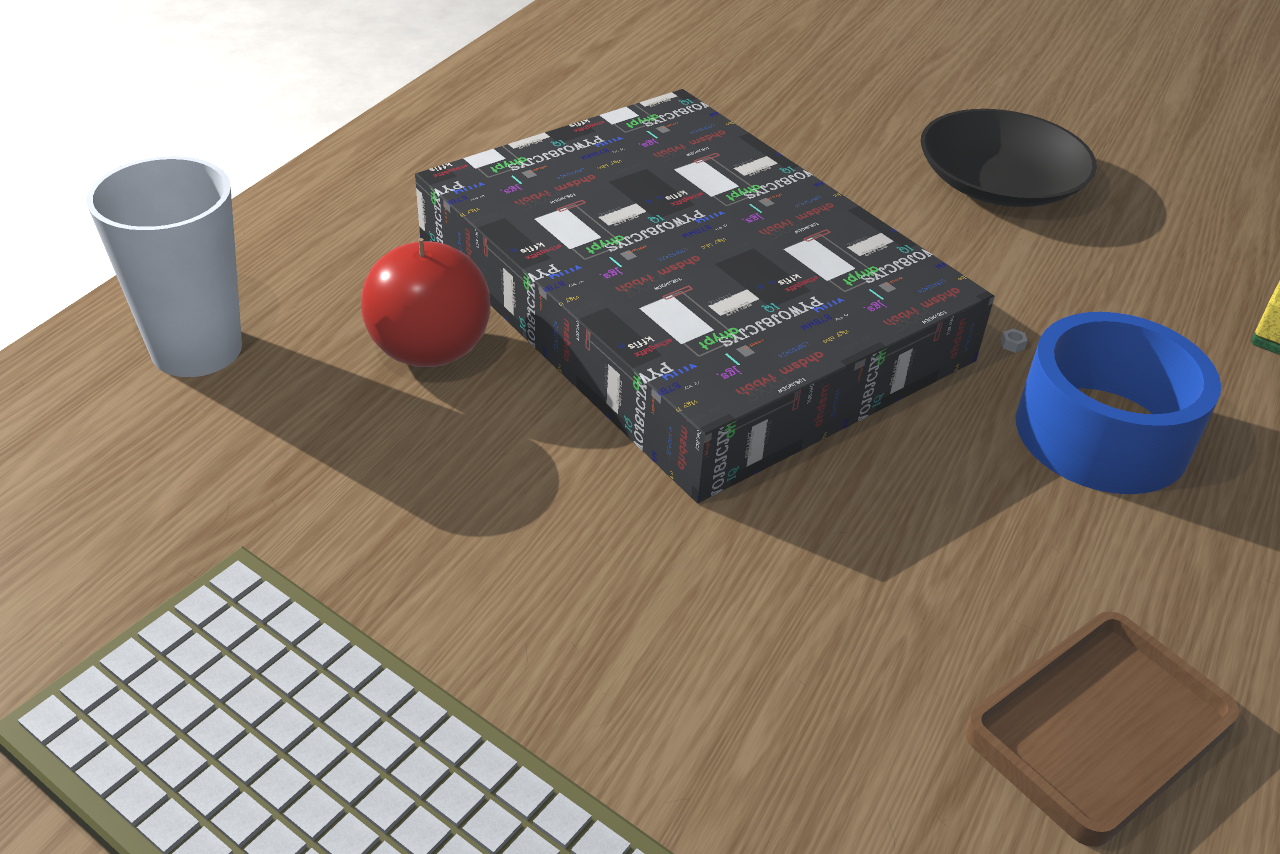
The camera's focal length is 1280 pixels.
Question: Camera distance of the tray located at column 1100, row 726?
a: 119.7 centimeters
b: 55.2 centimeters
c: 259.6 centimeters
Answer: b

Question: Camera distance of the nut located at column 1014, row 340?
a: 107.5 centimeters
b: 155.0 centimeters
c: 223.4 centimeters
d: 74.6 centimeters
Answer: d

Question: Camera distance of the spot at pixel column 213, row 187?
a: 116.0 centimeters
b: 67.5 centimeters
Answer: b

Question: Camera distance of the box located at column 702, row 285?
a: 70.3 centimeters
b: 32.4 centimeters
Answer: a

Question: Camera distance of the spot at pixel column 298, row 787?
a: 24.9 centimeters
b: 49.7 centimeters
c: 12.5 centimeters
d: 99.3 centimeters
Answer: b

Question: Camera distance of the spot at pixel column 1110, row 637?
a: 36.7 centimeters
b: 58.9 centimeters
c: 22.9 centimeters
d: 94.5 centimeters
Answer: b

